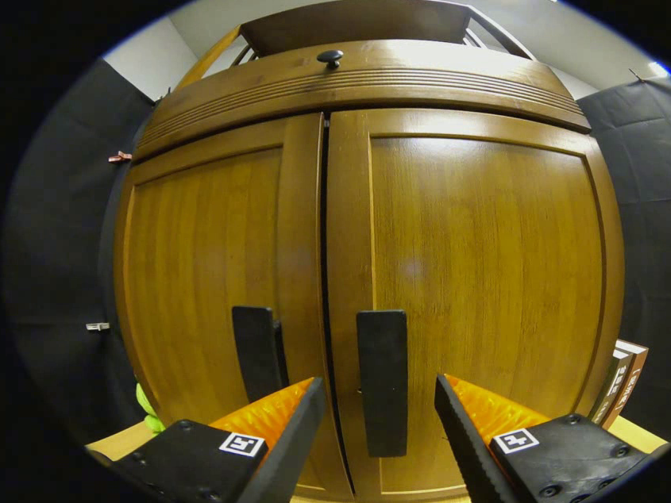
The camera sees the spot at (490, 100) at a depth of 165 millimetres.
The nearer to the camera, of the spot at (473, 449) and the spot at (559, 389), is the spot at (473, 449).
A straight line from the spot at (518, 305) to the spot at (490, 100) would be 211 millimetres long.
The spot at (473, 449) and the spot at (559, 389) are 189 millimetres apart.
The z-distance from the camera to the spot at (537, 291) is 149 millimetres.
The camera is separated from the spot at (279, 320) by 191 millimetres.
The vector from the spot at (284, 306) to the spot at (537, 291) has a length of 199 millimetres.
